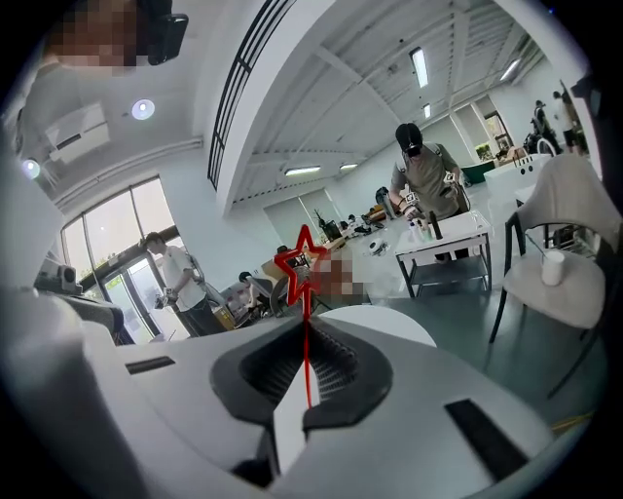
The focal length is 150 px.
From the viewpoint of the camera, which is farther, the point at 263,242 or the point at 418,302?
the point at 263,242

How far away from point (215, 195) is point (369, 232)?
489.9 centimetres

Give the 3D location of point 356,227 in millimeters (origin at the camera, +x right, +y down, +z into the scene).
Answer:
(1656, -552, 5088)

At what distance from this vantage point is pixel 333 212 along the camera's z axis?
5.747 metres

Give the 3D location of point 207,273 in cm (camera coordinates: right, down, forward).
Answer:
(-240.4, 71.4, 298.7)

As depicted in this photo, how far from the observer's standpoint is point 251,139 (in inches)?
62.49

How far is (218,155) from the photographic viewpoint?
8.200 ft

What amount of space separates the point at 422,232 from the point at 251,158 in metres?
2.639

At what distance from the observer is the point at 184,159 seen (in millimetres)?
2945

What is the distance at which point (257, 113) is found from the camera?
48.15 inches

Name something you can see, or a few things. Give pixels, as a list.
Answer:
- thin red star stick (307, 292)

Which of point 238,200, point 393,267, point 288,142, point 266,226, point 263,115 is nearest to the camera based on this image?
point 263,115

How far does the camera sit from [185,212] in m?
2.901

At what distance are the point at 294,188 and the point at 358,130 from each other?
2.813 meters

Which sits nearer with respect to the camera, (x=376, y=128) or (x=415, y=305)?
(x=415, y=305)

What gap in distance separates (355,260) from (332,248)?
1261mm

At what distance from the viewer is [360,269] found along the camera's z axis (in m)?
2.789

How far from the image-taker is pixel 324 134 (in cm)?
266.3
